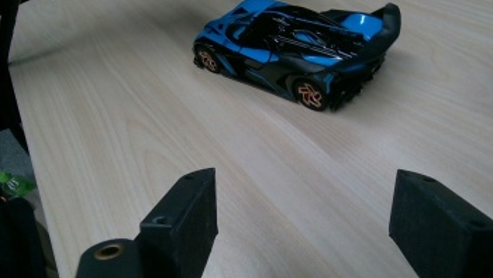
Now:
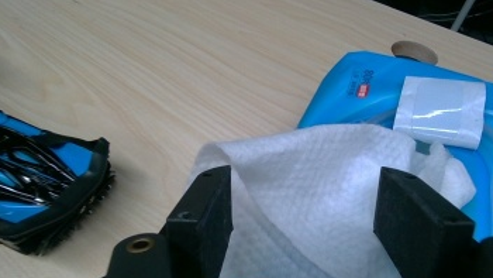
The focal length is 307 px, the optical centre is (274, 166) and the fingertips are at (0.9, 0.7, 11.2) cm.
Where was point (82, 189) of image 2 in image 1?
[382, 43]
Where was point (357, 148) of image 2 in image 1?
out of view
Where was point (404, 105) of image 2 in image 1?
out of view
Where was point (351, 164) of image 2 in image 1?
out of view
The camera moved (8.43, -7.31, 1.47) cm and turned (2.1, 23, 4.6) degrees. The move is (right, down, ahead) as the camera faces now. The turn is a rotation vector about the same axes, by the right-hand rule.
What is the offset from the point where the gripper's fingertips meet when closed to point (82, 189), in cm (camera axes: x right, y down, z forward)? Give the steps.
In image 1: (382, 43)
Lens distortion: small
Without the rotation = (382, 43) rotated by (-2.1, -23, -4.6) degrees = (245, 59)
Parallax in x = 245 - 82 = 163 px
Pixels from centre = 245 - 274 = -29 px
Depth = (focal length * move right - pixels from centre * move ahead) / parallax = (307 * 8.43 - (-29) * 1.47) / 163 = (2588.01 - (-42.63)) / 163 = 2630.64 / 163 = 16.1 cm
Right of the camera = (x - centre x) * depth / focal length = (82 - 274) * 16.1 / 307 = -10.1 cm
Down from the camera = (y - centre y) * depth / focal length = (189 - 166) * 16.1 / 307 = 1.2 cm
From the fingertips = (right, down, depth) - fingertips = (-10.1, 1.2, 16.1) - (0.9, 0.7, 11.2) = (-11.0, 0.5, 4.9) cm
Would the fingertips close on that exact spot? no
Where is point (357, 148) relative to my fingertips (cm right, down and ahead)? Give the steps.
In image 1: out of view, so can't triangulate
Depth by eye ~ 12.4 cm
Right of the camera = (x - centre x) * depth / focal length = (357 - 274) * 12.4 / 307 = 3.4 cm
Down from the camera = (y - centre y) * depth / focal length = (148 - 166) * 12.4 / 307 = -0.7 cm
From the fingertips = (right, down, depth) - fingertips = (3.4, -0.7, 12.4) - (0.9, 0.7, 11.2) = (2.5, -1.4, 1.2) cm
Would the fingertips close on that exact spot? no
